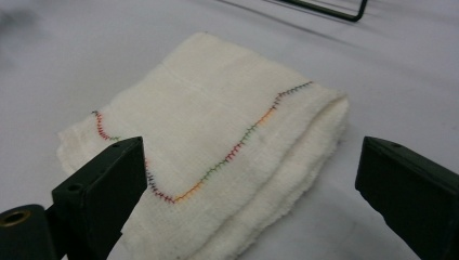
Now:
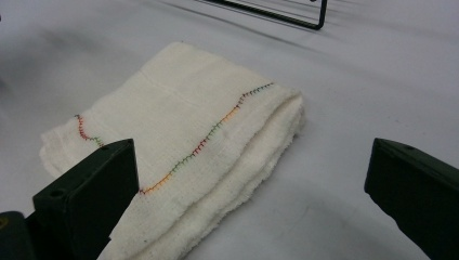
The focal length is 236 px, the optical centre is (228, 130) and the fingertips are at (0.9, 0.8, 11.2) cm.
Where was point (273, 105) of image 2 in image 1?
[316, 107]
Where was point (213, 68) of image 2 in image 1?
[244, 63]
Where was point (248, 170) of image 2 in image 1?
[288, 180]
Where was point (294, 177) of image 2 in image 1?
[339, 188]
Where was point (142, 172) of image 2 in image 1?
[170, 179]
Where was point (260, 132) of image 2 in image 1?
[301, 138]
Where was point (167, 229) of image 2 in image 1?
[201, 244]
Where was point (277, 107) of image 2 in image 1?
[321, 110]
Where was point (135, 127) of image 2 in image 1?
[160, 127]
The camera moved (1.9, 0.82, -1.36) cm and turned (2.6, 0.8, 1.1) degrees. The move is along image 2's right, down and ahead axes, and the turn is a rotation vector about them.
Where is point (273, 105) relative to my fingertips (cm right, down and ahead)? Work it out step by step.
In image 1: (316, 107)
Lens distortion: small
With the camera's turn undone = (316, 107) rotated by (-2.6, -0.8, -1.1) degrees = (312, 116)
Parallax in x = 312 − 273 = 39 px
Pixels from centre = 312 − 228 = 84 px
Depth = (focal length × move right − pixels from centre × move ahead) / parallax = (236 × 1.9 − 84 × (-1.36)) / 39 = (448.4 − (-114.24)) / 39 = 562.64 / 39 = 14.4 cm
Right of the camera = (x − centre x) × depth / focal length = (273 − 228) × 14.4 / 236 = 2.7 cm
Down from the camera = (y − centre y) × depth / focal length = (105 − 130) × 14.4 / 236 = -1.5 cm
From the fingertips = (right, down, depth) − fingertips = (2.7, -1.5, 14.4) − (0.9, 0.8, 11.2) = (1.8, -2.3, 3.2) cm
Is that point where the fingertips would close? no
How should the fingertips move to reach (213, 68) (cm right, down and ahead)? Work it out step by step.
In image 1: (244, 63)
Lens distortion: small
With the camera's turn undone = (244, 63) rotated by (-2.6, -0.8, -1.1) degrees = (239, 74)
Parallax in x = 239 − 213 = 26 px
Pixels from centre = 239 − 228 = 11 px
Depth = (focal length × move right − pixels from centre × move ahead) / parallax = (236 × 1.9 − 11 × (-1.36)) / 26 = (448.4 − (-14.96)) / 26 = 463.36 / 26 = 17.8 cm
Right of the camera = (x − centre x) × depth / focal length = (213 − 228) × 17.8 / 236 = -1.1 cm
Down from the camera = (y − centre y) × depth / focal length = (68 − 130) × 17.8 / 236 = -4.7 cm
From the fingertips = (right, down, depth) − fingertips = (-1.1, -4.7, 17.8) − (0.9, 0.8, 11.2) = (-2.0, -5.5, 6.6) cm
Is that point where the fingertips would close? no
